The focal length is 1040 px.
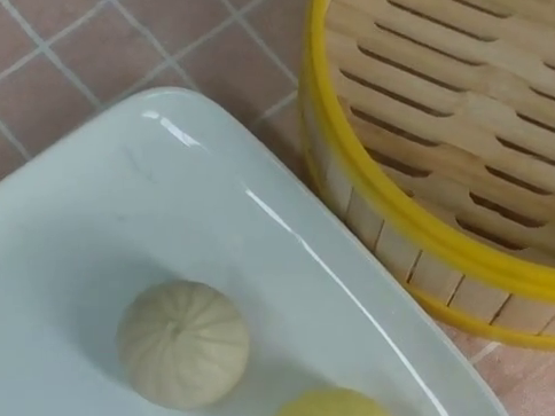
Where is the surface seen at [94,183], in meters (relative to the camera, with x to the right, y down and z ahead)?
(-0.082, -0.011, 0.462)

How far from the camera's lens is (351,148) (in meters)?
0.41

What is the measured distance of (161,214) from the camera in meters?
0.46

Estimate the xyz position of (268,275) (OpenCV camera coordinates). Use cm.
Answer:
(-0.4, 2.9, 44.7)

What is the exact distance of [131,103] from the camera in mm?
463

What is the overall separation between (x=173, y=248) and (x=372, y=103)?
4.21 inches

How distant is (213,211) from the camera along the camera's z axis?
18.05 inches

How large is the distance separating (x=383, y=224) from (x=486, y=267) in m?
0.04

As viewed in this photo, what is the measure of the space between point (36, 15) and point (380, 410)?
260 millimetres

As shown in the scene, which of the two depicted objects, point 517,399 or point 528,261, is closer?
point 528,261

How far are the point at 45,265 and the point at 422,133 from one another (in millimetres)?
173

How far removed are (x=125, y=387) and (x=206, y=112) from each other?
12.6cm

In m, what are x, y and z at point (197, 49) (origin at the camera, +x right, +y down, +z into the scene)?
(-0.038, -0.075, 0.503)

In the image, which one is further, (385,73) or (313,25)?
(385,73)

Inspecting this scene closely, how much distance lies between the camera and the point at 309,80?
432 mm

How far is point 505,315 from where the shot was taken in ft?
1.38

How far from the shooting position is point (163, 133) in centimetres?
46.6

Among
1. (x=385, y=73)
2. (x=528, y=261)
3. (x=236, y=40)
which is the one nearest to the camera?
(x=528, y=261)

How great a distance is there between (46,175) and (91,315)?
67mm

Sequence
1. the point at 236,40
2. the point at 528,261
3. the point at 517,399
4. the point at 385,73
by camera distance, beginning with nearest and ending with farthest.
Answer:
the point at 528,261
the point at 517,399
the point at 385,73
the point at 236,40

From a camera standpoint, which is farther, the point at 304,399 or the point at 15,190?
the point at 15,190

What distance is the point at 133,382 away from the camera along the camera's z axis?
0.41 m

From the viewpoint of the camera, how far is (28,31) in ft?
1.67
